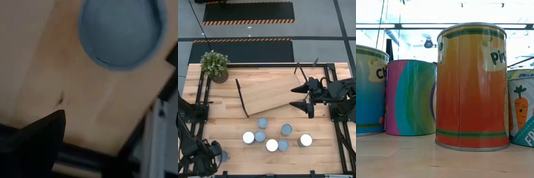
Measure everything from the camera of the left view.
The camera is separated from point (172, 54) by 168 mm.
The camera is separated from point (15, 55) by 165 mm.
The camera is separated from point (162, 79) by 183 mm.
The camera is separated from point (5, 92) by 180 mm.
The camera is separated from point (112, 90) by 186 mm.
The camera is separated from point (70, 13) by 151 mm.
